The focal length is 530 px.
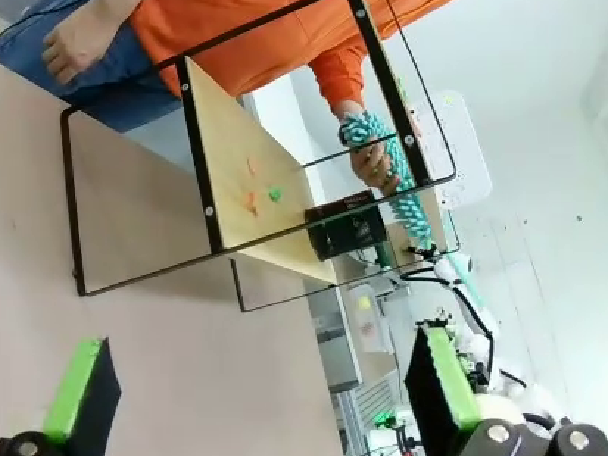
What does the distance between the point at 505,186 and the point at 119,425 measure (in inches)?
147.21

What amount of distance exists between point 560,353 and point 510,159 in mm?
1485

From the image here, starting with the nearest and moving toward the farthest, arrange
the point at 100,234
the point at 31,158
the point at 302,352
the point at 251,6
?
1. the point at 31,158
2. the point at 100,234
3. the point at 251,6
4. the point at 302,352

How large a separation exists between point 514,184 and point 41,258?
149.65 inches

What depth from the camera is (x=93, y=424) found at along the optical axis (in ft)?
0.358

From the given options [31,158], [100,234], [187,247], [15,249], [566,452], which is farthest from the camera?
[187,247]

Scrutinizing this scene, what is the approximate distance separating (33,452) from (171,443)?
20.67 inches

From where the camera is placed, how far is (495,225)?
12.116 ft

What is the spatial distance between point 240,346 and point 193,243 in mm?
191

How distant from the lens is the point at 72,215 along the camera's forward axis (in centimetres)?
52.2

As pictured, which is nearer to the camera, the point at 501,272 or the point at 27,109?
the point at 27,109

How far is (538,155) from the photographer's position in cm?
381.1

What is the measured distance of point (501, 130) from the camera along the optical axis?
3.947m

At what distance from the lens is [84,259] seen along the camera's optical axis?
515 millimetres

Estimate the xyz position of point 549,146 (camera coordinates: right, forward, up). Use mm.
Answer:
(1927, 3820, 621)

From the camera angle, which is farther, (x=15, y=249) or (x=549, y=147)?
(x=549, y=147)

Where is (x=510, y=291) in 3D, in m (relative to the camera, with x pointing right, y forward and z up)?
(1.445, 3.515, -0.447)

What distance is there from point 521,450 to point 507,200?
393.1 centimetres

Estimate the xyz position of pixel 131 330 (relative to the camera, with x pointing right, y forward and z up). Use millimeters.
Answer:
(-192, 566, -116)

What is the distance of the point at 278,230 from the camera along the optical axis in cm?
59.0

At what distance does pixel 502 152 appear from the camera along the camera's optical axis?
12.723 ft

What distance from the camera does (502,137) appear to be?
12.861 ft

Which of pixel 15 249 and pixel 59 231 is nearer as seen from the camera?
pixel 15 249
